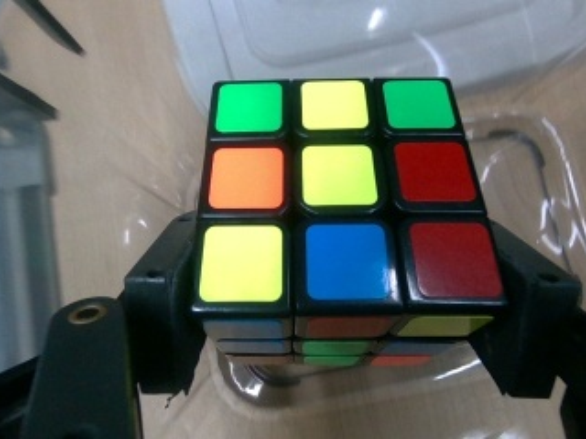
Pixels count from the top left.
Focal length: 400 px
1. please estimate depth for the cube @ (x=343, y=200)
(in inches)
3.1 in.
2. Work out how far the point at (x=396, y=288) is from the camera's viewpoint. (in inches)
2.8 in.
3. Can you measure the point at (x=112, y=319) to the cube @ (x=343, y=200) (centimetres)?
4.7 cm.
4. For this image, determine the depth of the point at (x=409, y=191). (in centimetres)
8.0 cm.
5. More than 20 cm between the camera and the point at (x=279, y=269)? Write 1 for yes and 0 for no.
0
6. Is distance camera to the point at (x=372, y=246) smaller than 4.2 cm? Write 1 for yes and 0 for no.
0
